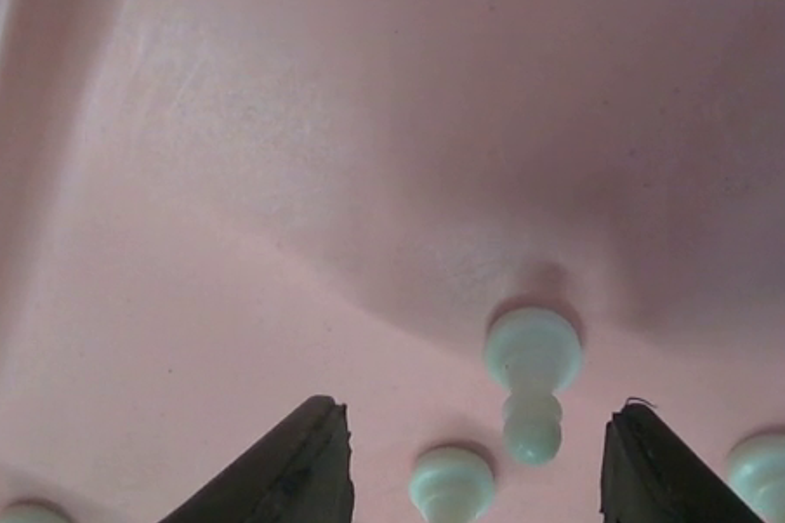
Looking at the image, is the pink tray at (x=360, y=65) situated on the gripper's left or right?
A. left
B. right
A. left
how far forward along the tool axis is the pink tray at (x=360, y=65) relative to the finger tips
0.020 m
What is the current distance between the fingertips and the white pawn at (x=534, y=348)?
0.017 m
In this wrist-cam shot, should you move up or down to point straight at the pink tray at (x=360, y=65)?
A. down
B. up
B. up
